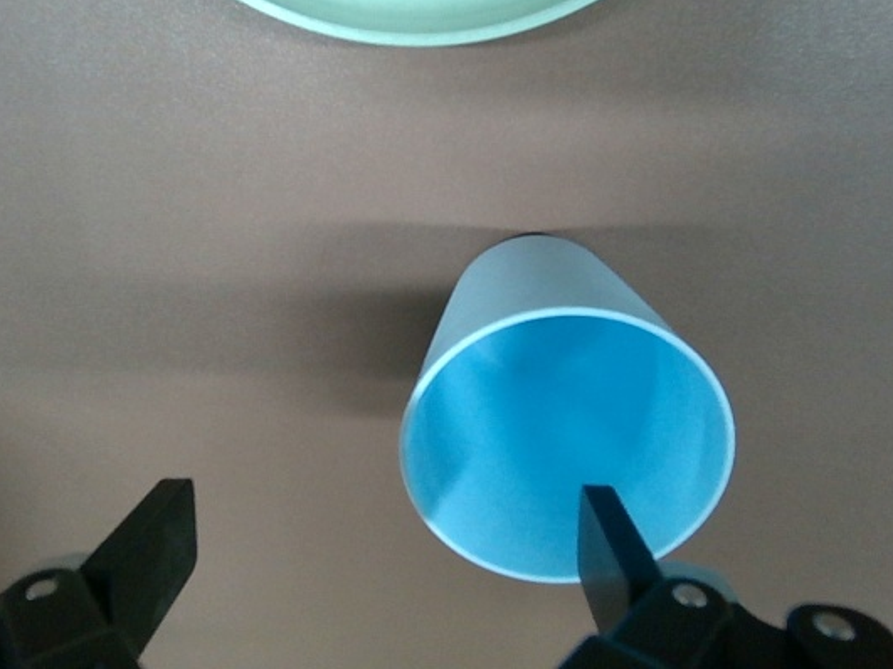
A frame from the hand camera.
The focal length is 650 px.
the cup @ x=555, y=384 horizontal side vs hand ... Right
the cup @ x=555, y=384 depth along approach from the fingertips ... 7 centimeters
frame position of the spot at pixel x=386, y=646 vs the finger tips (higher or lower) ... Lower
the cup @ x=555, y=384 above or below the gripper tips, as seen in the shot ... Above
